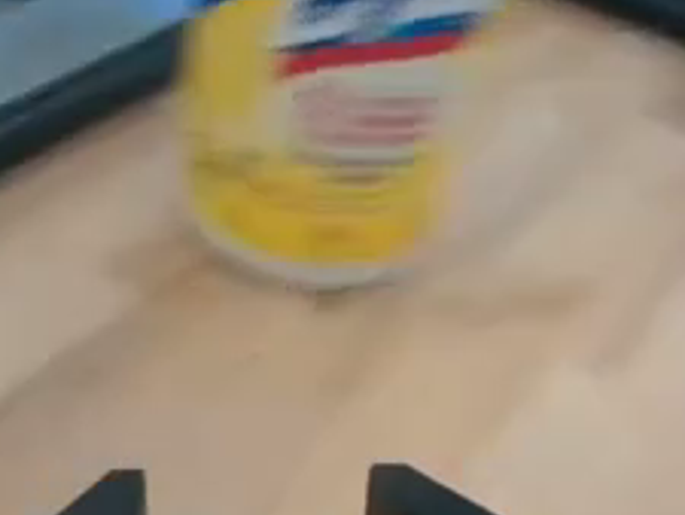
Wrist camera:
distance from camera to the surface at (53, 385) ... 32cm
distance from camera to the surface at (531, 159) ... 50cm
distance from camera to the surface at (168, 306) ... 37cm
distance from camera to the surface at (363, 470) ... 33cm
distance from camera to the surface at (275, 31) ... 33cm
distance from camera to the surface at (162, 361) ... 34cm
